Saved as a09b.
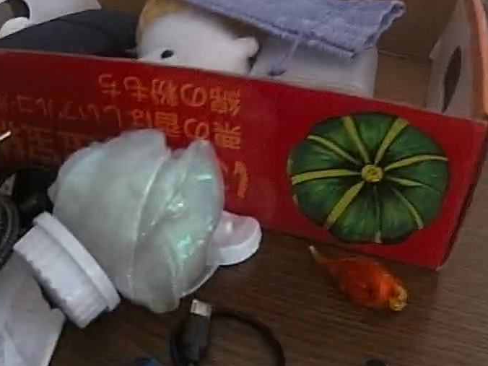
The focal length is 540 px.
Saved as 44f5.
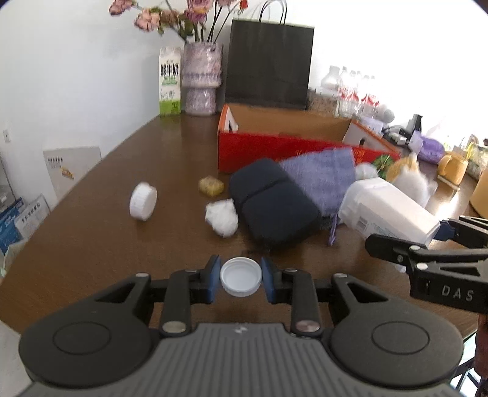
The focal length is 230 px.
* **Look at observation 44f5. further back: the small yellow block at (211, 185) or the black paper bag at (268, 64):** The black paper bag
